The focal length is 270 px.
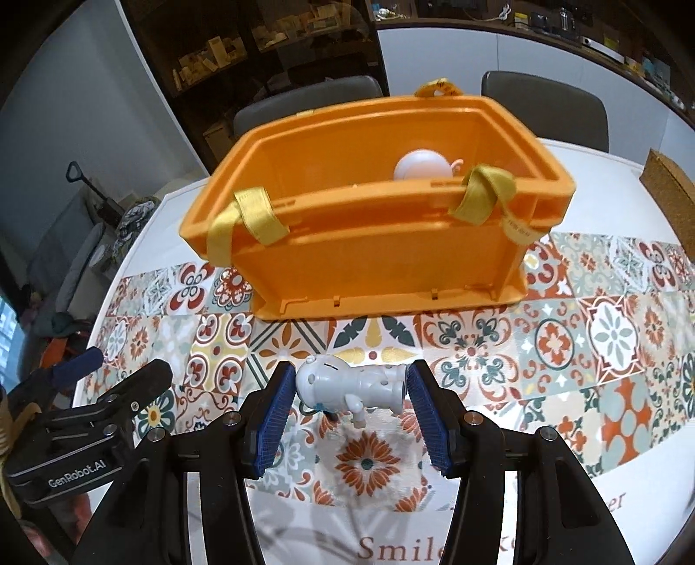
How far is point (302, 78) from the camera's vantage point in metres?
0.92

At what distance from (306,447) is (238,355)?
127 millimetres

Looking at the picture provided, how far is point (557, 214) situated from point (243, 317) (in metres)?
0.32

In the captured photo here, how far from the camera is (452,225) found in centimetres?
15.4

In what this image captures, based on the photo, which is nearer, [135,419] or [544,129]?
[135,419]

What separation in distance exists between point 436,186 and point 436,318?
14.6 cm

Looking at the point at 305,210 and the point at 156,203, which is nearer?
the point at 305,210

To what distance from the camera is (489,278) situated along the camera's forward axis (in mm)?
222

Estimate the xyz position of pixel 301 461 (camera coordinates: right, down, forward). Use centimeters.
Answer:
(-4.5, 14.4, 20.5)

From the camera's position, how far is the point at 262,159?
27.4cm

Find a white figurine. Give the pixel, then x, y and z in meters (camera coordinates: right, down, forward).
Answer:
(348, 387), at (-0.001, 0.036, 0.108)

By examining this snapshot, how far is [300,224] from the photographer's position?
16.5 cm

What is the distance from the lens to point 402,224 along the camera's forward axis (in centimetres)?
16.2

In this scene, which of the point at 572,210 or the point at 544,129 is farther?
the point at 544,129

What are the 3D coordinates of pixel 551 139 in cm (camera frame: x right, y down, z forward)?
(45.3, -36.1, 39.5)

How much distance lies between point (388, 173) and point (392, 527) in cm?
37.3

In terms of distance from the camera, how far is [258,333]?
0.938 feet

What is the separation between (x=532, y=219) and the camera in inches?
5.57
